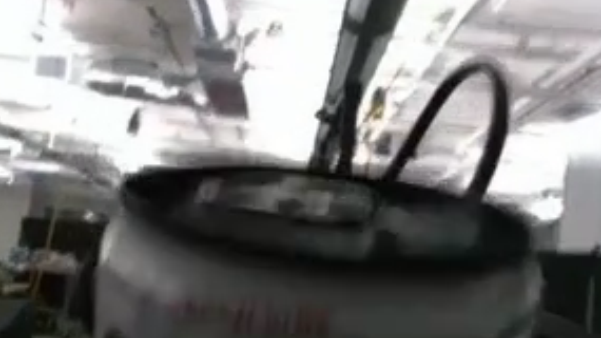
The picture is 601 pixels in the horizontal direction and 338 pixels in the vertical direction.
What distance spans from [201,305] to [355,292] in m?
0.01

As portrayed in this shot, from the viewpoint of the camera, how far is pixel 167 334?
0.218 feet

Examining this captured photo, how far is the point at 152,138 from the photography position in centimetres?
594.4

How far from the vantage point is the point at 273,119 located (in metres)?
5.82

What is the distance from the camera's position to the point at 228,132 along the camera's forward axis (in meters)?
6.01

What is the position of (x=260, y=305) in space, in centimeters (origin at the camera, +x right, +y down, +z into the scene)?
(-0.4, 1.3, 6.5)

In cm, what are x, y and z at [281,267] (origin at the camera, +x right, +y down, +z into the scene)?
(-0.2, 0.9, 6.6)

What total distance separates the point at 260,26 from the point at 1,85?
2.30 metres

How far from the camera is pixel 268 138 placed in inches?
233.12

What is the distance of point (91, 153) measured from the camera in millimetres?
5828

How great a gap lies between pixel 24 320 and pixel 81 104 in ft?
19.48

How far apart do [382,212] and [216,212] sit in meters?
0.02

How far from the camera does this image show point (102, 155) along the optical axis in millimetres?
5859

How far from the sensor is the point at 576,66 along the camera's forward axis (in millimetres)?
4825

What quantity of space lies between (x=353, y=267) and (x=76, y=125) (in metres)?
6.03

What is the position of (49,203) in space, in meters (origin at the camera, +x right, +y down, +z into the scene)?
(-2.221, 0.302, 5.800)

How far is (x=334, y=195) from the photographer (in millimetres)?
85

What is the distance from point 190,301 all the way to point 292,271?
10 millimetres
